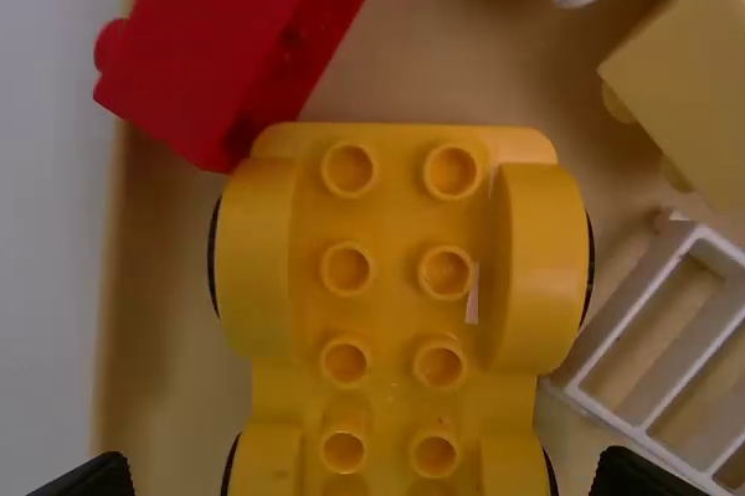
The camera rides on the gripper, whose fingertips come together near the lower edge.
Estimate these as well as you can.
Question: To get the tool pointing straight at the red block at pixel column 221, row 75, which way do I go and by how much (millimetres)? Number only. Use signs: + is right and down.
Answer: -21, -72

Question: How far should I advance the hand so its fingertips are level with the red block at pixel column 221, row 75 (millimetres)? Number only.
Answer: 7

